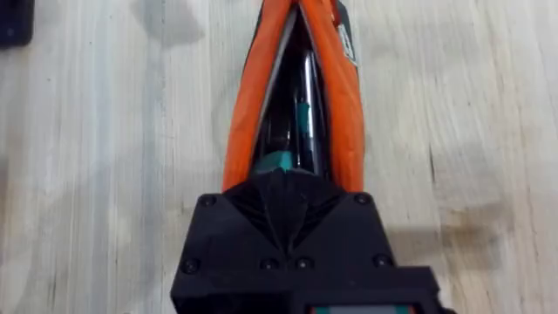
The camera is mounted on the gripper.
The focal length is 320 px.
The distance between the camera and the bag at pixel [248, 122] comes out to 20.6cm.
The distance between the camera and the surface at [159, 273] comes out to 27.3cm.
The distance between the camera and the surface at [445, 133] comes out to 25.3cm.
